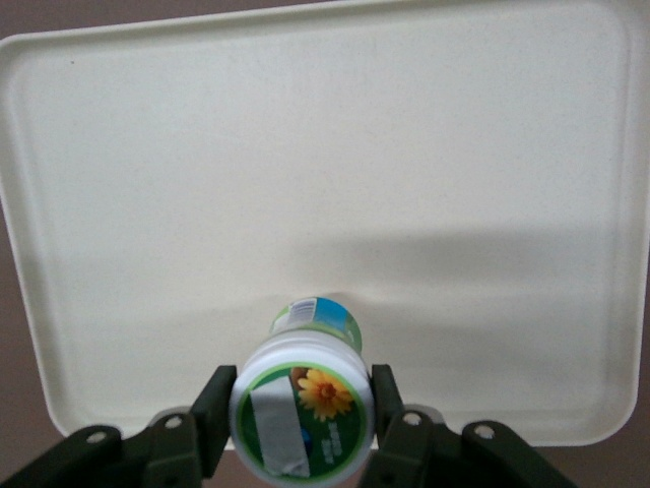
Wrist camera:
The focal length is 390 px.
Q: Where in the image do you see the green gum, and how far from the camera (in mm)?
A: (302, 407), 136 millimetres
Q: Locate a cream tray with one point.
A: (306, 154)
